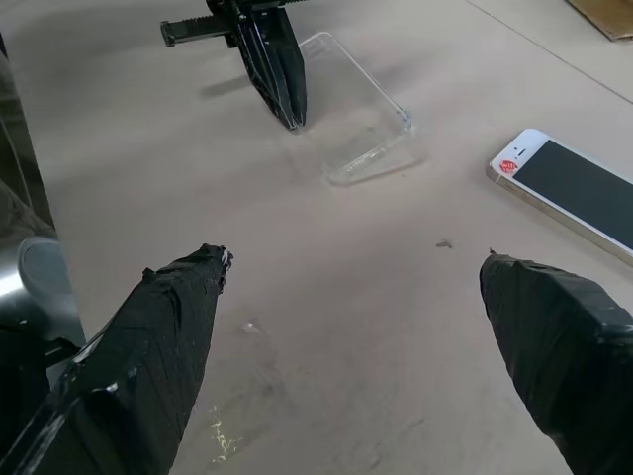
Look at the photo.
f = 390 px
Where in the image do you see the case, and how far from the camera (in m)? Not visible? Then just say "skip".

356,118, 0.260 m

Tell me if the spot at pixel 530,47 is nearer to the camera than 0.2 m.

No

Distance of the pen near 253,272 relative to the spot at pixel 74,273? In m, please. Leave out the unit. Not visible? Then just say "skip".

skip

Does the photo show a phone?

Yes

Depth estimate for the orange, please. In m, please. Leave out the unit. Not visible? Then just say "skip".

skip

